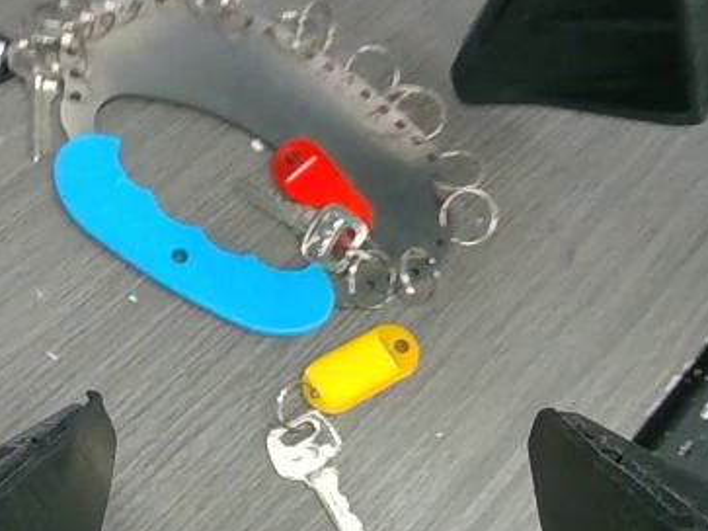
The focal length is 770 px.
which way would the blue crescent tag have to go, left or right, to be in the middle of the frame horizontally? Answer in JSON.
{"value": "right"}
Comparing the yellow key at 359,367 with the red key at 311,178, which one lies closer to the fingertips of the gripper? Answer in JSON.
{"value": "yellow key"}
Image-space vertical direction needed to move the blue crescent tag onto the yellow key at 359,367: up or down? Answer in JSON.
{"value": "down"}
